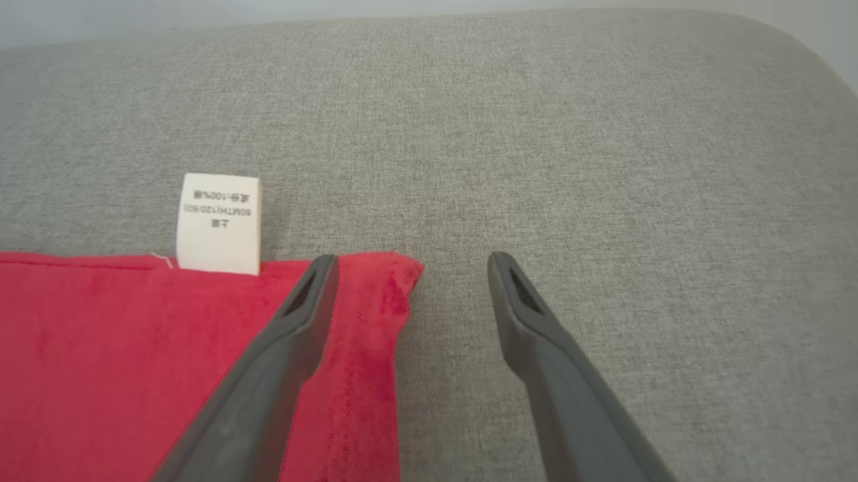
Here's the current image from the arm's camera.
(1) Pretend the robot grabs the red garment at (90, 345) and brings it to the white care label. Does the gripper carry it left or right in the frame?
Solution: right
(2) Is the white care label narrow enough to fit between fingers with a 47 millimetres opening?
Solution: yep
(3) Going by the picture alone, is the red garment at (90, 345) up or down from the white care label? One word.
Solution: down
